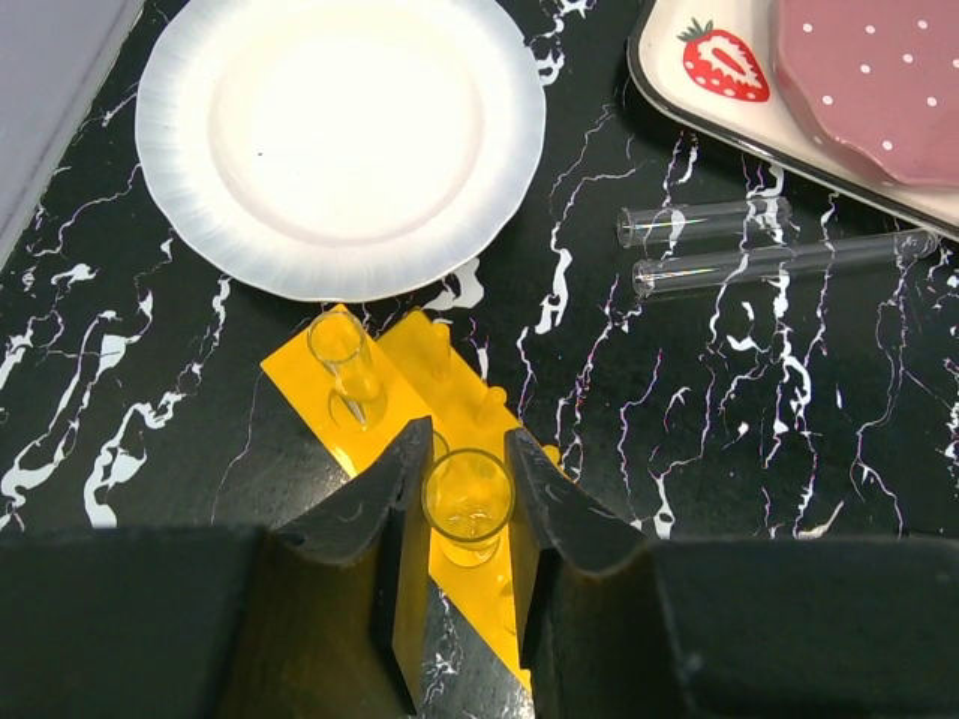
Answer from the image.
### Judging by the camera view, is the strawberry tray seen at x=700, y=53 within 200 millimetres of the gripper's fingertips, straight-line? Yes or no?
no

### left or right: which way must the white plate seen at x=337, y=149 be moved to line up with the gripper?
right

